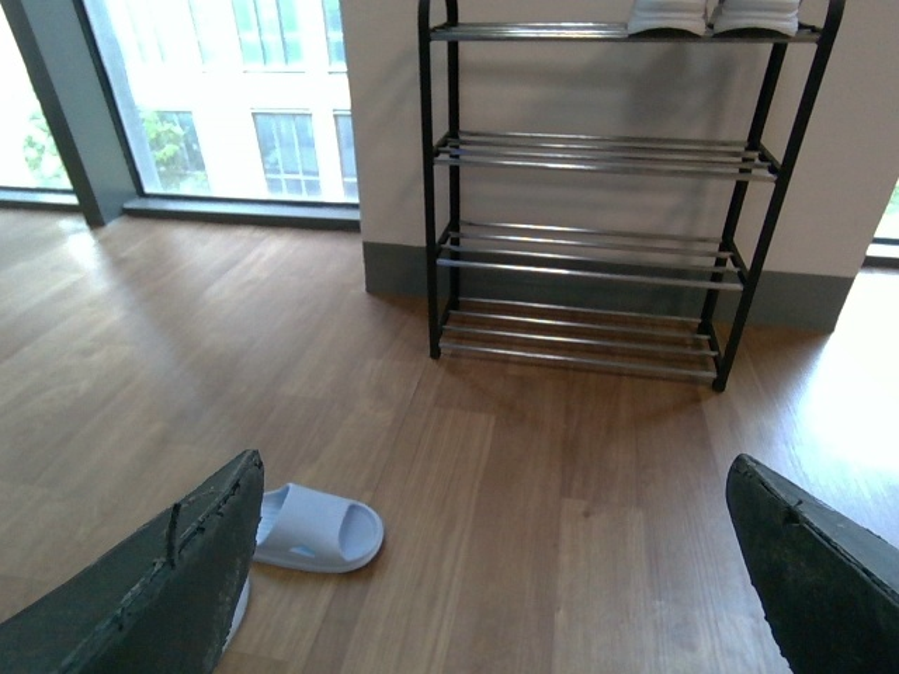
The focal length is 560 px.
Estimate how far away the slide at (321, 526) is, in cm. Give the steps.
Physical span ~ 9.2 cm
Endpoints: (312, 572), (328, 493)
Span in the image = sqrt((328 - 312)**2 + (572 - 493)**2) = 81 px
Depth = focal length * physical span / span in the image = 560 * 9.2 / 81 = 63.6 cm
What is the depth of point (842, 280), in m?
1.035
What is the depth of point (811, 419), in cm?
88.2
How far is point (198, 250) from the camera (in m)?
1.461
